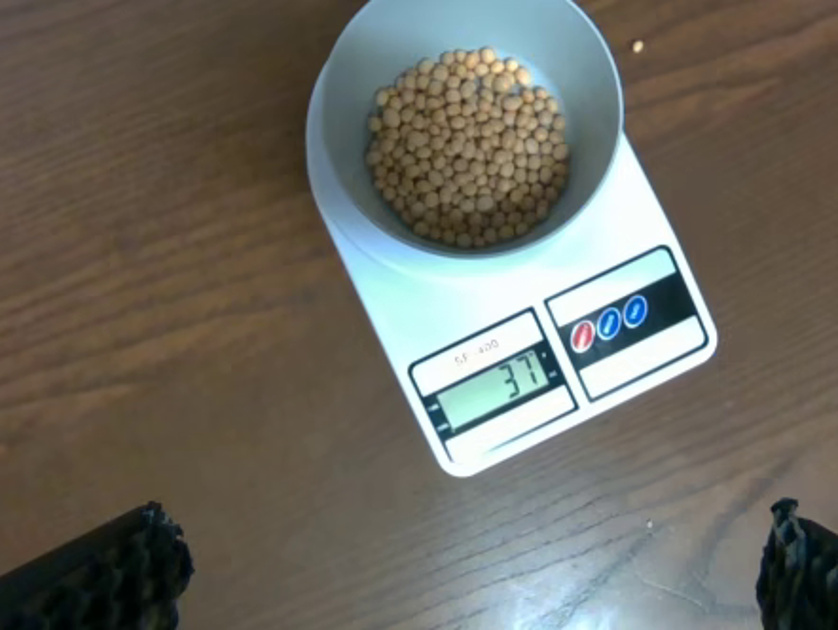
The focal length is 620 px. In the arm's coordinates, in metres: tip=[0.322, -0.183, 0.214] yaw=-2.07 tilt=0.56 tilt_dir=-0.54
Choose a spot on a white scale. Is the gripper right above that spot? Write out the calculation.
White scale: at (531, 334)
Where the gripper would land: (463, 447)
Error right in the picture ~ 0.032 m
Error up in the picture ~ 0.055 m
Picture right, in the arm's axes = (cos(yaw), sin(yaw)) = (cos(-2.07), sin(-2.07)) = (-0.479, -0.878)
Picture up, in the arm's axes = (-sin(yaw), cos(yaw)) = (0.878, -0.479)
Move = error right * picture right + error up * picture up = 0.032 * (-0.479, -0.878) + 0.055 * (0.878, -0.479) = (0.033, -0.054) m
New position = tip + move = (0.322, -0.183) + (0.033, -0.054) = (0.355, -0.237) m
Distance to move = sqrt(0.033**2 + (-0.054)**2) = 0.063 m
Lined up (within 0.02 m)? 0.063 >= 0.02, so no
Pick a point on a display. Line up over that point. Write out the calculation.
Display: at (501, 384)
Where the gripper would land: (463, 447)
Error right in the picture ~ 0.017 m
Error up in the picture ~ 0.031 m
Picture right, in the arm's axes = (cos(yaw), sin(yaw)) = (cos(-2.07), sin(-2.07)) = (-0.479, -0.878)
Picture up, in the arm's axes = (-sin(yaw), cos(yaw)) = (0.878, -0.479)
Move = error right * picture right + error up * picture up = 0.017 * (-0.479, -0.878) + 0.031 * (0.878, -0.479) = (0.019, -0.030) m
New position = tip + move = (0.322, -0.183) + (0.019, -0.030) = (0.341, -0.213) m
Distance to move = sqrt(0.019**2 + (-0.030)**2) = 0.036 m
Lined up to begin with (within 0.02 m)? 0.036 >= 0.02, so no
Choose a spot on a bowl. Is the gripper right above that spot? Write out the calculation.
Bowl: at (408, 27)
Where the gripper would land: (463, 447)
Error right in the picture ~ -0.026 m
Error up in the picture ~ 0.182 m
Picture right, in the arm's axes = (cos(yaw), sin(yaw)) = (cos(-2.07), sin(-2.07)) = (-0.479, -0.878)
Picture up, in the arm's axes = (-sin(yaw), cos(yaw)) = (0.878, -0.479)
Move = error right * picture right + error up * picture up = -0.026 * (-0.479, -0.878) + 0.182 * (0.878, -0.479) = (0.172, -0.064) m
New position = tip + move = (0.322, -0.183) + (0.172, -0.064) = (0.494, -0.247) m
Distance to move = sqrt(0.172**2 + (-0.064)**2) = 0.184 m
Lined up (within 0.02 m)? 0.184 >= 0.02, so no
